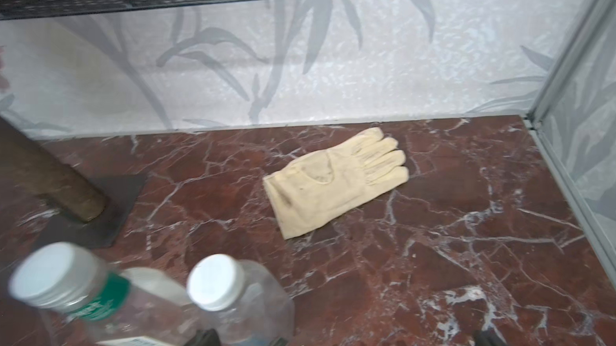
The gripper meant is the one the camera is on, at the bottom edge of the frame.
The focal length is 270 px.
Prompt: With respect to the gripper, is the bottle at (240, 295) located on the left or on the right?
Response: Left

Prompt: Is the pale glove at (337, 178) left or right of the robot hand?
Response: Left

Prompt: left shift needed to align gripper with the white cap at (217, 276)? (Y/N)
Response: Y

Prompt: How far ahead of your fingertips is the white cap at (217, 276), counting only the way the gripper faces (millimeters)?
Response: 103 mm

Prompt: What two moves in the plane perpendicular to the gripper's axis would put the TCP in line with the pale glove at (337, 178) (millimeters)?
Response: 14 mm left, then 102 mm down

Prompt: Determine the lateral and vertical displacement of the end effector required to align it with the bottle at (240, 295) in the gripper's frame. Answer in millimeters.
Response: 88 mm left, then 86 mm down

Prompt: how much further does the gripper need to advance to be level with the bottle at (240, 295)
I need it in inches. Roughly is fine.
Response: 4 in

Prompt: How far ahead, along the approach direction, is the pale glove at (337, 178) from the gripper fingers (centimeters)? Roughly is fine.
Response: 37 cm

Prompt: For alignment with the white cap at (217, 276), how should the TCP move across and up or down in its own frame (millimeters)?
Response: 105 mm left, then 68 mm down

